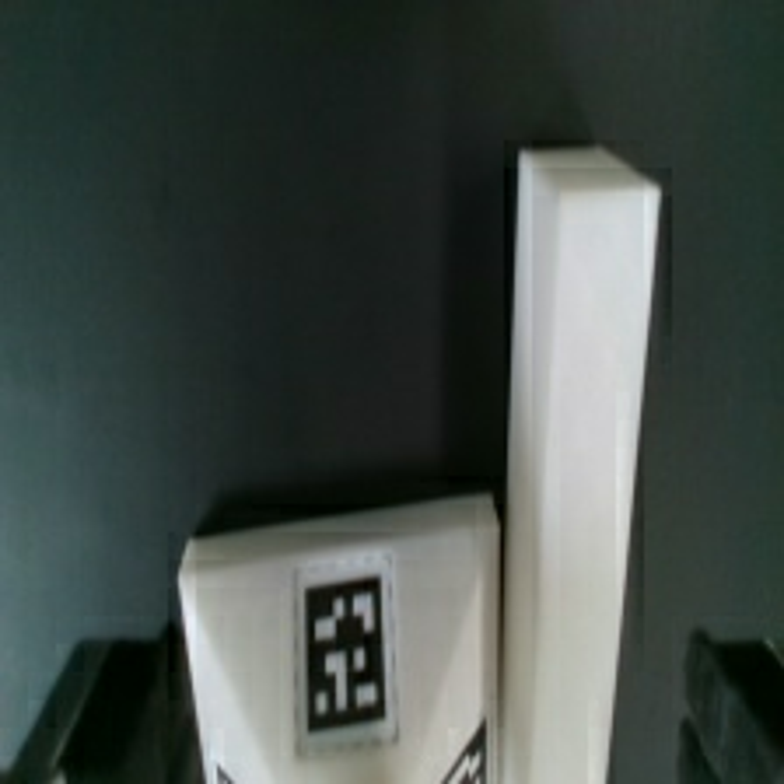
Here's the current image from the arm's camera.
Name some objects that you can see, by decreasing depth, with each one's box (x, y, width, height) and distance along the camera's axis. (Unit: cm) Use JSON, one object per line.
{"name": "long white block", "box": [178, 497, 322, 287], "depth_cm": 14.3}
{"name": "long white block", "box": [500, 150, 158, 634], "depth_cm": 11.0}

